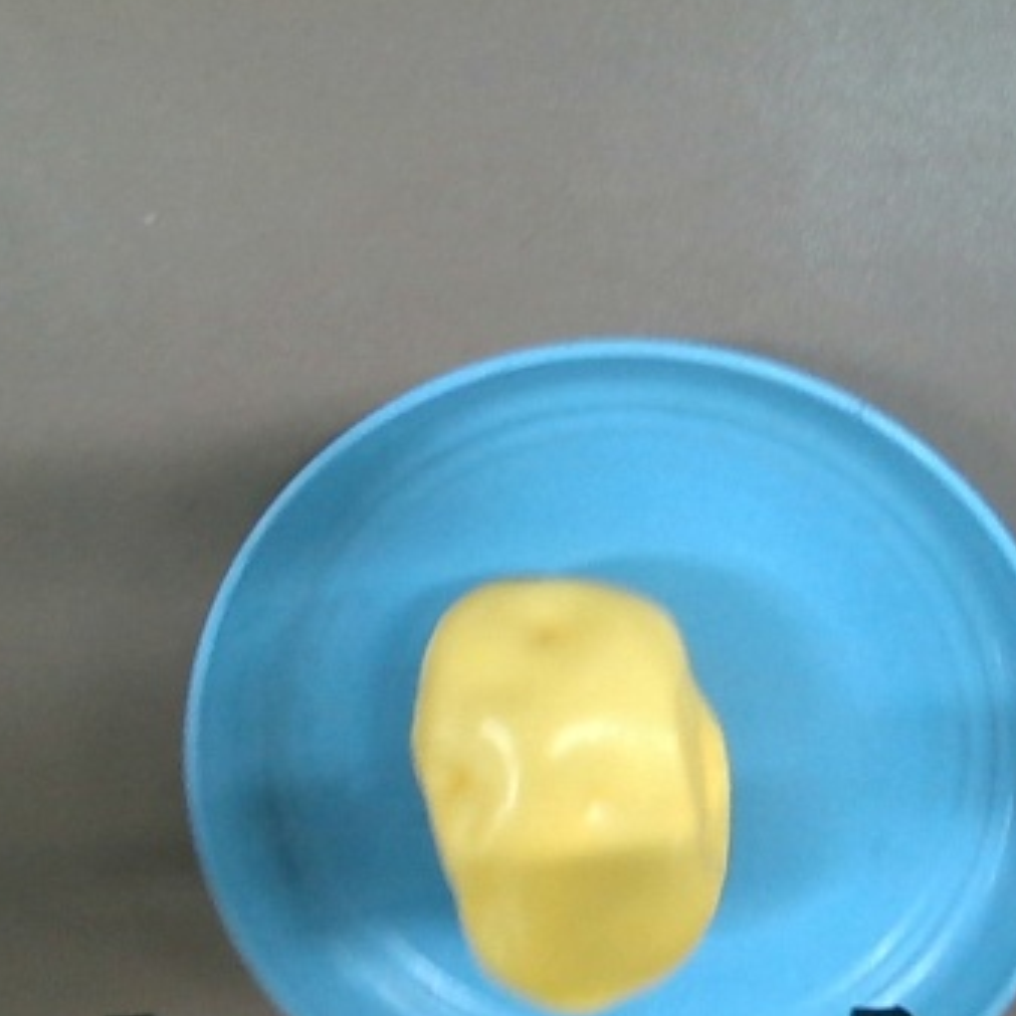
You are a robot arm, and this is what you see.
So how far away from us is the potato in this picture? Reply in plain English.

Along the camera's viewing axis, the potato is 23.7 cm out.

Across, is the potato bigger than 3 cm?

Yep

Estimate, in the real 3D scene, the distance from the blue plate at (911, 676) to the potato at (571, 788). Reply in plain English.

Taking depth into account, the blue plate and the potato are 8.5 cm apart.

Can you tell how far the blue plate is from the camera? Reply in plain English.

The distance from the camera to the blue plate is 26.5 cm.

